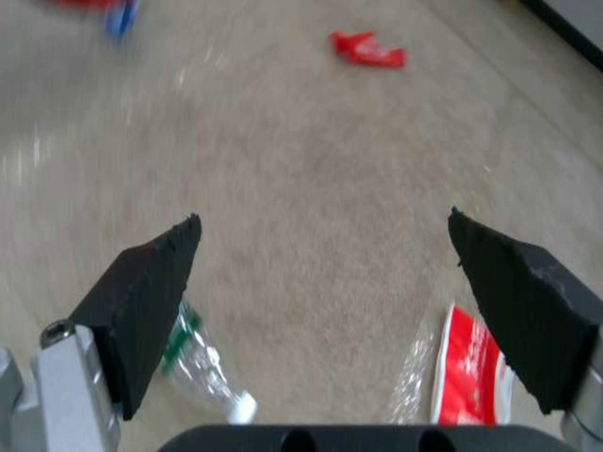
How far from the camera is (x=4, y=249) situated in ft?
1.133

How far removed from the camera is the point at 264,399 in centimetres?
37.3

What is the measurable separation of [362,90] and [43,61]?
1.941 ft

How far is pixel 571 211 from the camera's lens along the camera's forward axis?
815 millimetres

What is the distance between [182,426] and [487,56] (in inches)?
47.53

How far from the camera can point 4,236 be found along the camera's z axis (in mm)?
350

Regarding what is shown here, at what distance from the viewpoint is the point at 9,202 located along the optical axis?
0.366 meters

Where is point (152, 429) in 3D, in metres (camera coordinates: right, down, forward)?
(-0.160, 0.164, 0.324)

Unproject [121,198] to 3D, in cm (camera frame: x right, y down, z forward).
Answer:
(-24.8, -2.7, 41.6)

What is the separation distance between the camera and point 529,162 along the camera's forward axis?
0.849 meters

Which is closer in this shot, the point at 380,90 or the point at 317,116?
the point at 317,116

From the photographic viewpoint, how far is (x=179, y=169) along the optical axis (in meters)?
0.464

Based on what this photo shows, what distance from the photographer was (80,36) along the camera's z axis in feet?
1.650

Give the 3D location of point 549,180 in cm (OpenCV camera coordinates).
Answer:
(68.3, -9.1, 84.5)

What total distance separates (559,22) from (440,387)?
166.3cm

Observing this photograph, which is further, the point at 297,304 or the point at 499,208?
the point at 499,208

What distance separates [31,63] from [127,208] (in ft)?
0.776

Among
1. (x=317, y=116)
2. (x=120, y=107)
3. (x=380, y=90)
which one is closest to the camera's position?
(x=120, y=107)

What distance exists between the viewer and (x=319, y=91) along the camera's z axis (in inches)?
25.86

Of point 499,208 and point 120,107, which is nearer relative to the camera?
point 120,107

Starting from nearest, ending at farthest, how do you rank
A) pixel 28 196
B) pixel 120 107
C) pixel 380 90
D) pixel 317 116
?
pixel 28 196, pixel 120 107, pixel 317 116, pixel 380 90

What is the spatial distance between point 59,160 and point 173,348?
267 millimetres

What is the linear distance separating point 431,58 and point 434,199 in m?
0.428
